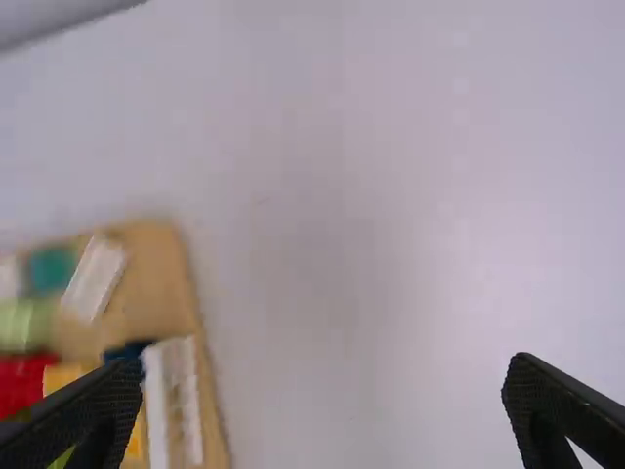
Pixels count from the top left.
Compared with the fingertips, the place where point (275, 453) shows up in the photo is lower.
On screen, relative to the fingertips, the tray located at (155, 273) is higher.
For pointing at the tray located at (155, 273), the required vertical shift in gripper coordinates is down.
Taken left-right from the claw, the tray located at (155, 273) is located 13 cm left.
